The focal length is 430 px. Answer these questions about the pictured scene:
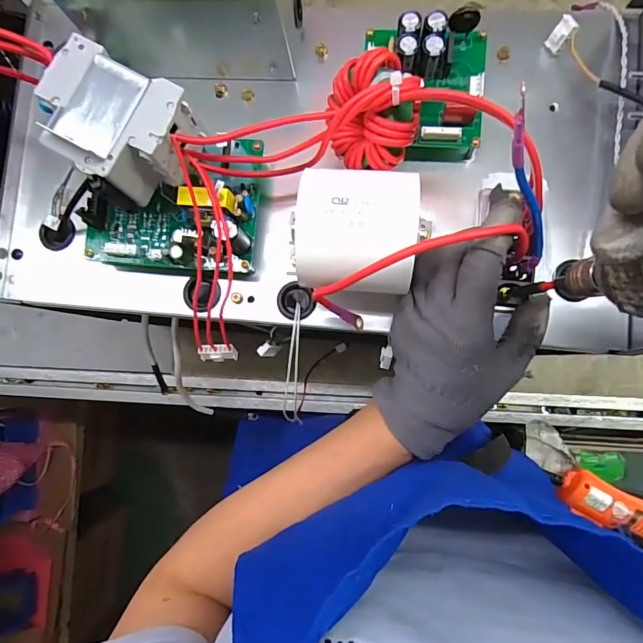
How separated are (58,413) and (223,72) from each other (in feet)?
2.73

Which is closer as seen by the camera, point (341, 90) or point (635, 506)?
point (341, 90)

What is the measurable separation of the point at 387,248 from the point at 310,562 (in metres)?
0.17

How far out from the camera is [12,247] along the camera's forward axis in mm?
349

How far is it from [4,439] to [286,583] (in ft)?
2.88

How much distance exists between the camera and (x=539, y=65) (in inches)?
13.11

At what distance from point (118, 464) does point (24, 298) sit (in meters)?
1.06

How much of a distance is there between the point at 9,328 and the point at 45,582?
2.141 ft

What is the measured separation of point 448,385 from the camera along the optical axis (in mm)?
263

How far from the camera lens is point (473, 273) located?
0.24 metres

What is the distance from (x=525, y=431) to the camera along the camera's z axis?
0.52 meters

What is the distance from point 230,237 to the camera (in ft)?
0.91

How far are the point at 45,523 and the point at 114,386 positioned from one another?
535 mm

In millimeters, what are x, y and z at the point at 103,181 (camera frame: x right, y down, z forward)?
(-125, -80, 244)

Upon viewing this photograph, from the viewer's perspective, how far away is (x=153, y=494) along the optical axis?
1.33 metres

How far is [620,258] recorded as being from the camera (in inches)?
5.21

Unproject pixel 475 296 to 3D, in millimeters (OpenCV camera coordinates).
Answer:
(87, -14, 240)

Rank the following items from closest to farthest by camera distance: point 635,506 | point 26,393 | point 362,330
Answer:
point 362,330
point 635,506
point 26,393

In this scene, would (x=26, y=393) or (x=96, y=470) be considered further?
(x=96, y=470)

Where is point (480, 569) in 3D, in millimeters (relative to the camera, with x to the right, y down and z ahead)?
(84, 131, 225)

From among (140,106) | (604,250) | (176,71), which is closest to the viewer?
(604,250)

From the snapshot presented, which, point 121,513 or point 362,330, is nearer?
point 362,330

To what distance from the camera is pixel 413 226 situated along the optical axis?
9.56 inches
